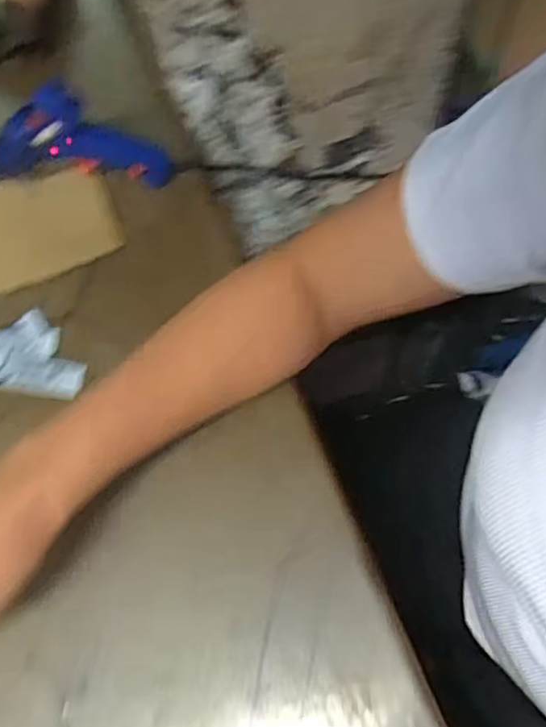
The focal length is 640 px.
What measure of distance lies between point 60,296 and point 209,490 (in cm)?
18.4

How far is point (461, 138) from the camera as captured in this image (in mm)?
290

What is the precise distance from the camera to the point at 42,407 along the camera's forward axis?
43.5 cm

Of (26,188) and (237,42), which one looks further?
(26,188)

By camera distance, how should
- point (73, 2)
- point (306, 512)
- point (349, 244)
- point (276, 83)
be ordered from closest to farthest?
point (349, 244) < point (306, 512) < point (276, 83) < point (73, 2)

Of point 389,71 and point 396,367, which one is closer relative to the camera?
point 389,71

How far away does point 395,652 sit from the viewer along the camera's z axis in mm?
369

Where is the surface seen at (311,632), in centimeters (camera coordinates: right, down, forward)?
(2.3, 16.1, 37.8)

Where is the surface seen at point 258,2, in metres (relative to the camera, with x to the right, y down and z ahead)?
(-0.009, -0.216, 0.386)

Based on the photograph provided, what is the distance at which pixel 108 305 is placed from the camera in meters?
0.463

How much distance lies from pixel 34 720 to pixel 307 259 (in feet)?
1.006

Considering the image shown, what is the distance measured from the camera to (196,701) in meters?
0.366

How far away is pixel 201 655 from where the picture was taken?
0.374 metres

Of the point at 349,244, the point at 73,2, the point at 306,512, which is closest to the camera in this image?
the point at 349,244

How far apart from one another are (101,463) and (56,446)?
0.024 metres

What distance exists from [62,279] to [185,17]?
0.197m

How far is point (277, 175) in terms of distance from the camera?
53.2cm

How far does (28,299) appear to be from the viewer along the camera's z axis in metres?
0.467

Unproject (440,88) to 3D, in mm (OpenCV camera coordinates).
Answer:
(132, -216, 506)

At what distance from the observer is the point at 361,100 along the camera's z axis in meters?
0.483

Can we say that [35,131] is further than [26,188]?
No

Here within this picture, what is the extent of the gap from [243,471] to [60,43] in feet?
1.340

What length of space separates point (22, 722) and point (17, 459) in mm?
158
